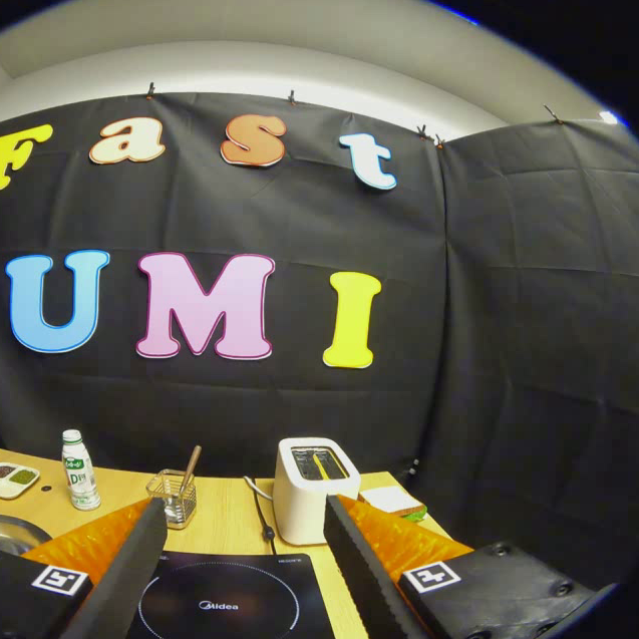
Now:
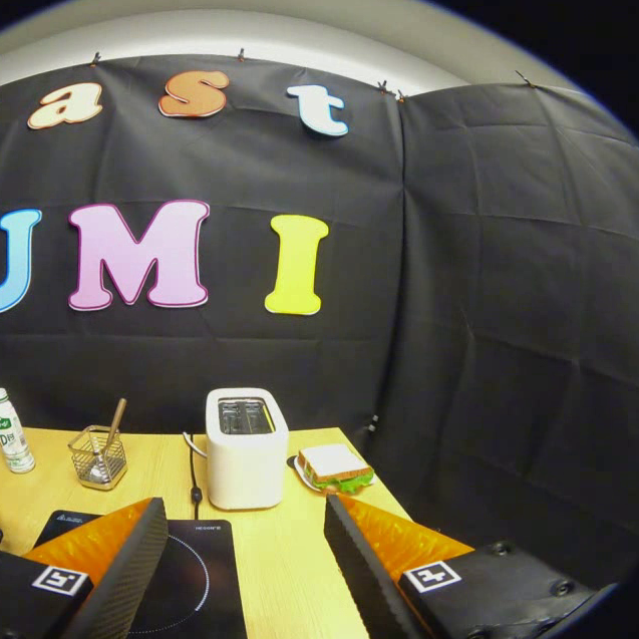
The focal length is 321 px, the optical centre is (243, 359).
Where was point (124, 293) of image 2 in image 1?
[192, 343]
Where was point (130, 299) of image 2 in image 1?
[198, 350]
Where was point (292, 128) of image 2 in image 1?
[346, 181]
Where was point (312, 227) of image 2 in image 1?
[366, 283]
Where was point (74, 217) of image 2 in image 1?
[143, 263]
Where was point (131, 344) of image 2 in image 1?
[197, 393]
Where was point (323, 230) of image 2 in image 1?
[376, 286]
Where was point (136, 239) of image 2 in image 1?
[205, 291]
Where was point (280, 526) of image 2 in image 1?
hidden
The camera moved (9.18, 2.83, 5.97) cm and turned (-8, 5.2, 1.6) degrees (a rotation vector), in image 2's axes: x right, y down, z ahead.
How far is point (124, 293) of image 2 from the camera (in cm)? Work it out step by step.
Same point in image 1: (192, 343)
Lens distortion: too large to triangulate
Estimated depth ≈ 78.9 cm
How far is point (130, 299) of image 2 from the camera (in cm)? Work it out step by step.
Same point in image 1: (198, 350)
Lens distortion: too large to triangulate
Estimated depth ≈ 79.4 cm
